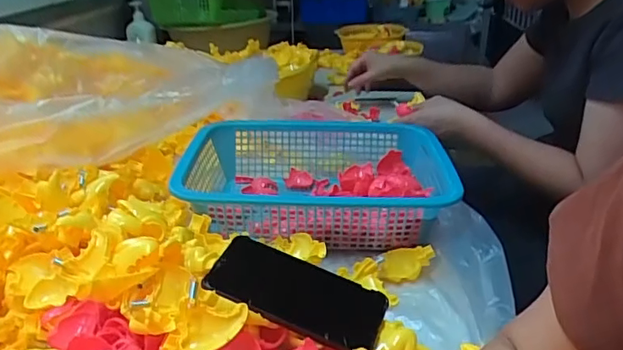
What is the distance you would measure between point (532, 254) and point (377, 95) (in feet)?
1.644

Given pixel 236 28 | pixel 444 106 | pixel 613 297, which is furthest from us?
pixel 236 28

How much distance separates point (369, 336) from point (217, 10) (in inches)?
41.69

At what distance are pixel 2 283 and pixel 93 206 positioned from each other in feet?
0.420

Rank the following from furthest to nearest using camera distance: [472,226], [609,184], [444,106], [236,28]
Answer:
[236,28], [444,106], [472,226], [609,184]

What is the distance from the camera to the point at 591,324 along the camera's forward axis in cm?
27.8

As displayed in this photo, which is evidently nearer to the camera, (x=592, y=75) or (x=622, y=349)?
(x=622, y=349)

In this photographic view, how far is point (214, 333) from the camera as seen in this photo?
1.446 ft

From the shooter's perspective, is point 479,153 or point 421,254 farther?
point 479,153

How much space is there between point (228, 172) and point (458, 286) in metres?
0.392

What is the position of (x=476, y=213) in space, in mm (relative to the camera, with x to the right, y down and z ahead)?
(200, 47, 634)

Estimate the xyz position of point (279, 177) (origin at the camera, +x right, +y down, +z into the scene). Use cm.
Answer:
(-4.9, 0.3, 81.1)

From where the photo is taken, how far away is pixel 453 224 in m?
0.643

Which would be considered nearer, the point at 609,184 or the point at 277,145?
the point at 609,184

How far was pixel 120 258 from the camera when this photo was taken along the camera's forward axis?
0.507m

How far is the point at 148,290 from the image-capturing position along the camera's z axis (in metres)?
0.492

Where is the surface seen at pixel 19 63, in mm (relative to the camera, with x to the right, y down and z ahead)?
(-438, -167, 780)

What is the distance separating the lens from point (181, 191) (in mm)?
587

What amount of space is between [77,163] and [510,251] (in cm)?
65.6

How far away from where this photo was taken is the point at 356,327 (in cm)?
50.9

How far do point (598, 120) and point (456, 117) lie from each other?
20.5cm

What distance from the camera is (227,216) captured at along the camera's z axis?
24.37 inches

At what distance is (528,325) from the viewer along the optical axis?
345 millimetres
